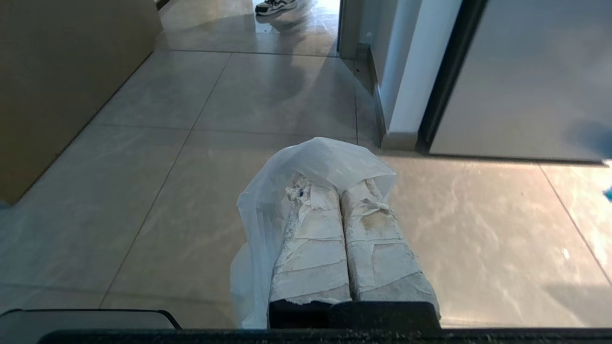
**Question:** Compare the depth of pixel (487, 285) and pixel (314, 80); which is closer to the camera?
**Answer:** pixel (487, 285)

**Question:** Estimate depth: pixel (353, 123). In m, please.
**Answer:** 1.222

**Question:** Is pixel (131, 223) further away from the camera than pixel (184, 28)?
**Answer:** no

